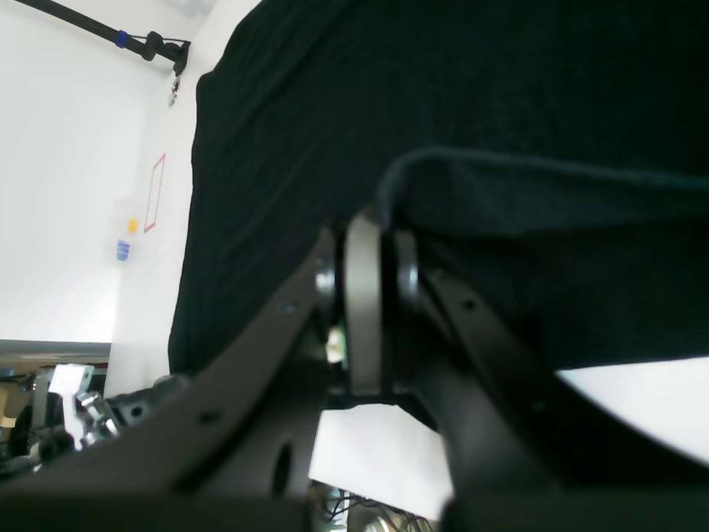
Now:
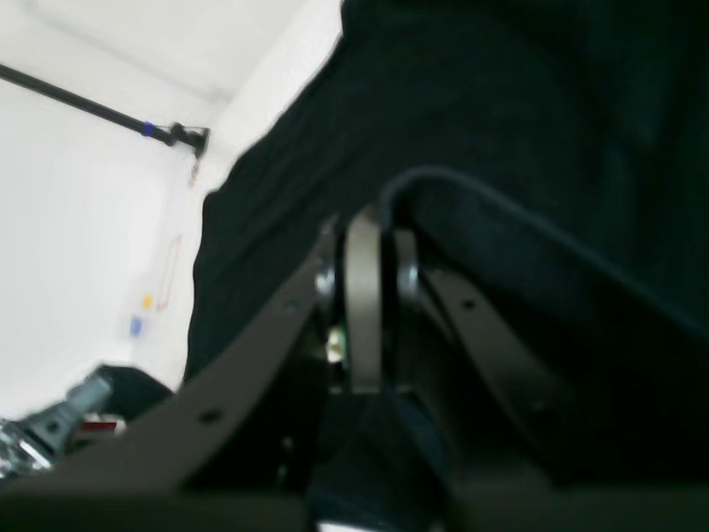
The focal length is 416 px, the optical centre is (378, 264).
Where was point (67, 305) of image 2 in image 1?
[50, 230]
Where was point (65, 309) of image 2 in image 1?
[48, 234]
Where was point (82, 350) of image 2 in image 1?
[69, 276]
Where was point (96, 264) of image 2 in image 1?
[77, 188]
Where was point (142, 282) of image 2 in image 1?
[127, 208]
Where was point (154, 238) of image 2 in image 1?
[136, 162]
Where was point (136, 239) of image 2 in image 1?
[117, 163]
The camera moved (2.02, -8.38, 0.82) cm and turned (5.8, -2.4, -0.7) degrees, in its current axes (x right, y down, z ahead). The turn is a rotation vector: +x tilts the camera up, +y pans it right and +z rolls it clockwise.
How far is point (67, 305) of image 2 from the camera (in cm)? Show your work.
Same point in image 1: (50, 230)
Lens distortion: small
Corrected for the turn = (50, 230) rotated by (-5.8, 2.4, 0.7) degrees = (79, 269)
Disparity in y = 269 − 305 = -36 px
Pixels from centre = 269 − 264 = 5 px
Depth = (focal length × move down − pixels from centre × move ahead) / disparity = (416 × (-8.38) − 5 × 0.82) / (-36) = (-3486.08 − 4.1) / (-36) = -3490.18 / (-36) = 96.9 cm
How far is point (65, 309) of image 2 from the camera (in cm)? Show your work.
Same point in image 1: (48, 234)
Lens distortion: small
Corrected for the turn = (48, 234) rotated by (-5.8, 2.4, 0.7) degrees = (76, 273)
Disparity in y = 273 − 309 = -36 px
Pixels from centre = 273 − 264 = 9 px
Depth = (focal length × move down − pixels from centre × move ahead) / disparity = (416 × (-8.38) − 9 × 0.82) / (-36) = (-3486.08 − 7.38) / (-36) = -3493.46 / (-36) = 97.0 cm
